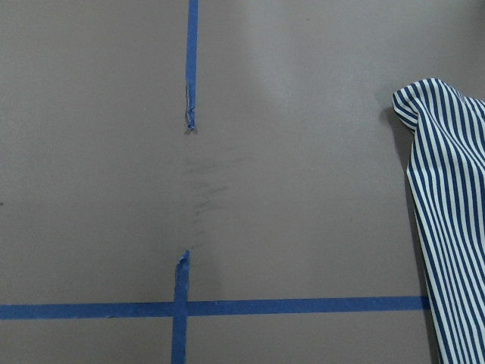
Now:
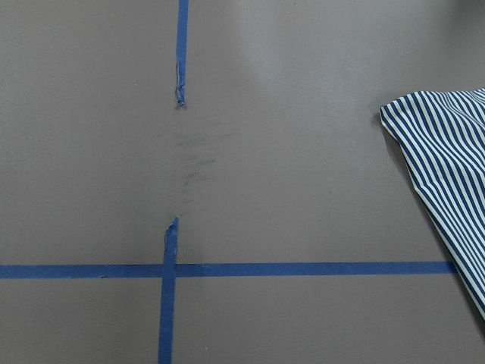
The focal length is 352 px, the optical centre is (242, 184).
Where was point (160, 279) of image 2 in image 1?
[171, 318]
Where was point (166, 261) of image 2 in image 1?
[177, 298]
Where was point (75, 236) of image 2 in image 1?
[81, 273]
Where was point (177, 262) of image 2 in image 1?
[189, 299]
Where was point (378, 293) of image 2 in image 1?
[407, 331]
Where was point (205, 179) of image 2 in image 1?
[217, 208]
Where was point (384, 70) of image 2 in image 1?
[405, 86]
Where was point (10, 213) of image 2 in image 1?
[15, 248]
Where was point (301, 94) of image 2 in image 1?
[317, 114]
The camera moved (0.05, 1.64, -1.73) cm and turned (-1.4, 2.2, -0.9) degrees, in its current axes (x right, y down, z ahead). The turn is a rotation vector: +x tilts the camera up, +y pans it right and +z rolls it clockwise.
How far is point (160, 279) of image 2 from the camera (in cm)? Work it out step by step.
Same point in image 1: (171, 318)
Lens distortion: small
Without the rotation = (171, 318) rotated by (1.4, -2.2, 0.9) degrees = (155, 308)
Shift in y = 308 - 279 = 29 px
Pixels from centre = 308 - 184 = 124 px
Depth = (focal length * move down - pixels from centre * move ahead) / shift = (352 * 1.64 - 124 * (-1.73)) / 29 = (577.28 - (-214.52)) / 29 = 791.8 / 29 = 27.3 cm
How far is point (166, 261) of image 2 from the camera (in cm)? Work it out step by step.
Same point in image 1: (177, 298)
Lens distortion: small
Without the rotation = (177, 298) rotated by (1.4, -2.2, 0.9) degrees = (162, 288)
Shift in y = 288 - 261 = 27 px
Pixels from centre = 288 - 184 = 104 px
Depth = (focal length * move down - pixels from centre * move ahead) / shift = (352 * 1.64 - 104 * (-1.73)) / 27 = (577.28 - (-179.92)) / 27 = 757.2 / 27 = 28.0 cm
